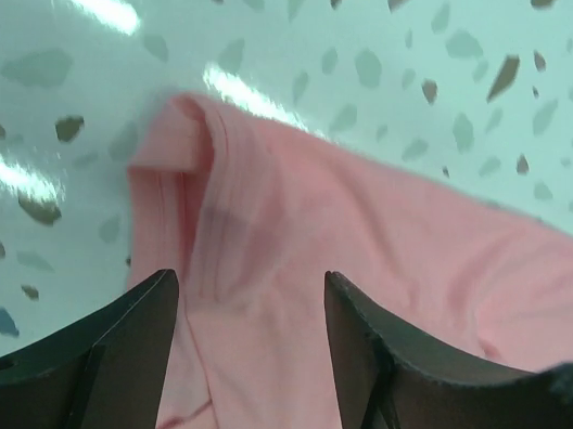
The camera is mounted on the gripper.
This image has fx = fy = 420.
Distance between end-effector fingertips and the pink cloth at [250, 206]?
[A] 36 mm
[B] 53 mm
[C] 78 mm
[D] 113 mm
Answer: B
